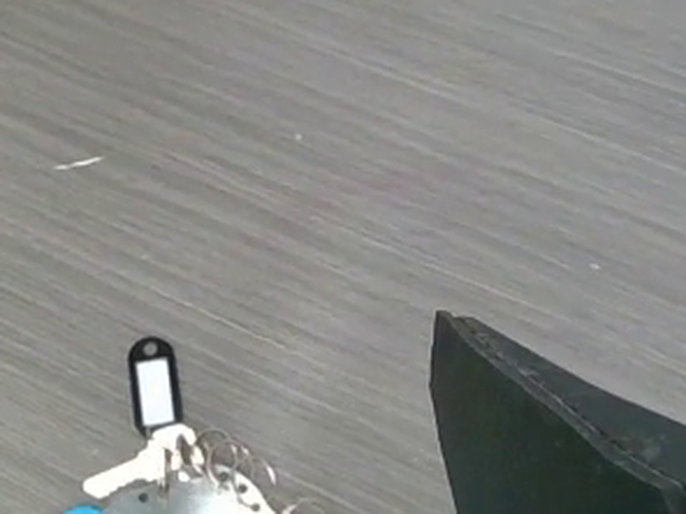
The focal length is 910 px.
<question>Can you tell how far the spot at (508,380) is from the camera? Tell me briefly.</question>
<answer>It's 0.120m away.</answer>
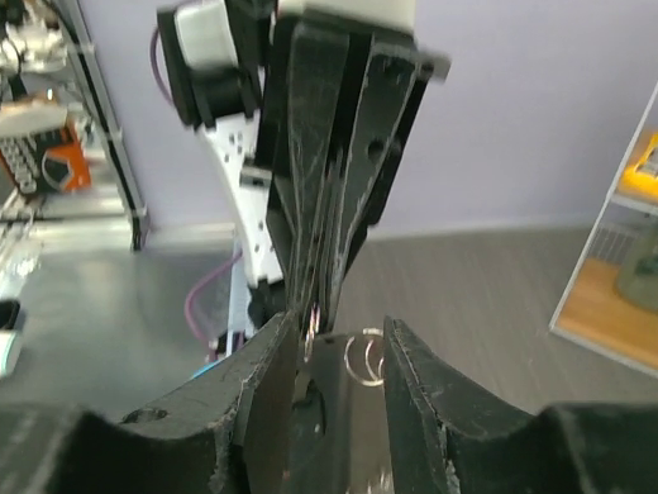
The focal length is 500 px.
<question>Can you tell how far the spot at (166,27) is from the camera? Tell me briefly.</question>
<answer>It's 0.504m away.</answer>
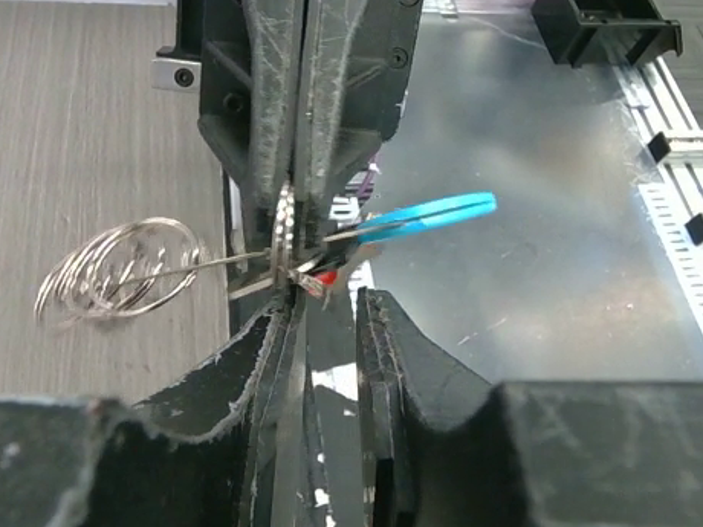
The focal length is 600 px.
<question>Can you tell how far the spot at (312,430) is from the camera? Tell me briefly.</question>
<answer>It's 0.505m away.</answer>
